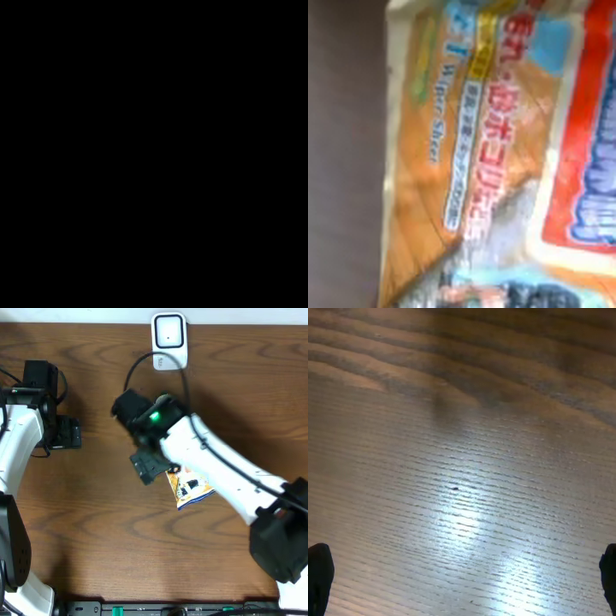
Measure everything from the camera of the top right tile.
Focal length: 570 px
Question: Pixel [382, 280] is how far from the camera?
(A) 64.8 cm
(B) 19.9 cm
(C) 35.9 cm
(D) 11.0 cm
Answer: B

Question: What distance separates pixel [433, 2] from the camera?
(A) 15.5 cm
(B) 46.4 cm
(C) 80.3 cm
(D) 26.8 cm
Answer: A

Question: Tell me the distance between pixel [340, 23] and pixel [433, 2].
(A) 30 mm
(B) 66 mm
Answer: A

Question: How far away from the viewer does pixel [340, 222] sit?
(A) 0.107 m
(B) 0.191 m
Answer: B

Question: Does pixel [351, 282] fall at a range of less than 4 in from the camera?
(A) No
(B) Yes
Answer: A

